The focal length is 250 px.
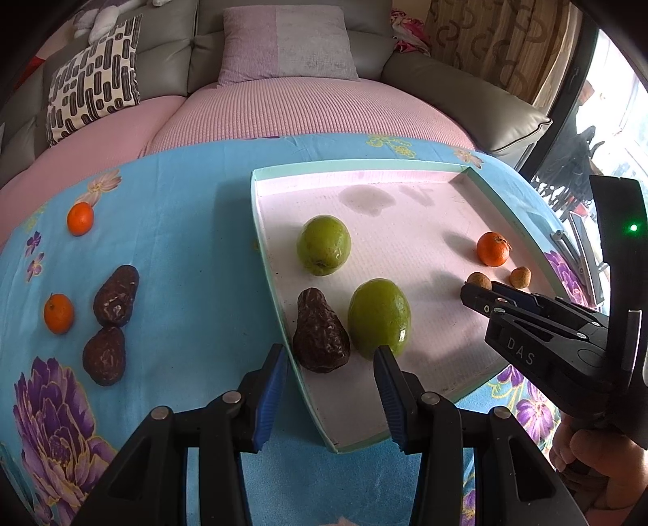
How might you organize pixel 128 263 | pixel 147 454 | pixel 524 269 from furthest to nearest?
pixel 524 269 → pixel 128 263 → pixel 147 454

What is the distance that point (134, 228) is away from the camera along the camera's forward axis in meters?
0.182

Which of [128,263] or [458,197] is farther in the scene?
[458,197]

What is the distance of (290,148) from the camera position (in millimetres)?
272

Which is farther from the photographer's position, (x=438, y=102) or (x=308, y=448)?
(x=438, y=102)

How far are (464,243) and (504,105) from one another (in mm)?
547

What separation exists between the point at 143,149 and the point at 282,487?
1.739 ft

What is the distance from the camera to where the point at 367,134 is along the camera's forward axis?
0.326m

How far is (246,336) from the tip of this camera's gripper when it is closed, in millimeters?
56

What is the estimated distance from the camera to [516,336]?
84 millimetres

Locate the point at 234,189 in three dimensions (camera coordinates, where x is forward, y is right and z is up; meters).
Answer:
(0.222, -0.094, 0.095)

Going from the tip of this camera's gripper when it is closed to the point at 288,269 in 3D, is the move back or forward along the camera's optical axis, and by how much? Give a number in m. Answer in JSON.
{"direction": "forward", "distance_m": 0.048}

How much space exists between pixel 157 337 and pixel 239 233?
0.346 feet

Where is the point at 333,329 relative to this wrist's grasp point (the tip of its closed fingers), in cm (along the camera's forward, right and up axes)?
(0.0, 0.3, 1.1)

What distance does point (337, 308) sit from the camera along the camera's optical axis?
0.168 metres

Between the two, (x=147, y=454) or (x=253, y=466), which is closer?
(x=147, y=454)

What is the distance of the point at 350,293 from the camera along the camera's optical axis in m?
0.175

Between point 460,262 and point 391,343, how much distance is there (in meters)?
0.130

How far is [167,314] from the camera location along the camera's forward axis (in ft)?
0.485

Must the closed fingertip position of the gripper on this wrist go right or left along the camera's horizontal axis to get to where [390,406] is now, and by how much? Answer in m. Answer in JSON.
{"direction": "right", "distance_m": 0.024}

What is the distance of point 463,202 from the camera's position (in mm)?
266

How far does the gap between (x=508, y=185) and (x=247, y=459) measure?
51.0 cm

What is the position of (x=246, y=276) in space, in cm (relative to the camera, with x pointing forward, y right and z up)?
(17.4, -5.9, 0.6)

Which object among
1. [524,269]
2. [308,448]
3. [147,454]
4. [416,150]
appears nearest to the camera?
[147,454]

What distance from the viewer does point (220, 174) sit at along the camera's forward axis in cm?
23.1

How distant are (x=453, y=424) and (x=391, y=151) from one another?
33.8cm

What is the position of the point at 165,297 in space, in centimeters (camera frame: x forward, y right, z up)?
(15.4, -12.0, -0.9)
